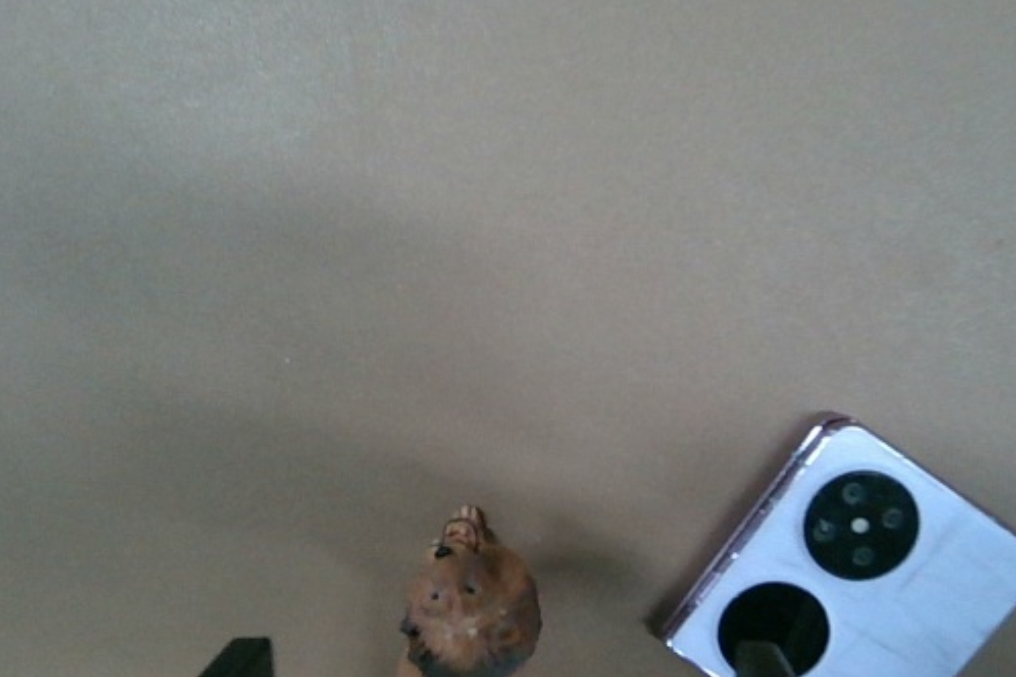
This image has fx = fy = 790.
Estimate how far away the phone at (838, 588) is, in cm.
22.7
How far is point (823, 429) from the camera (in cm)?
22.3
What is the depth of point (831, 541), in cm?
21.9
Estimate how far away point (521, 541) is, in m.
0.24
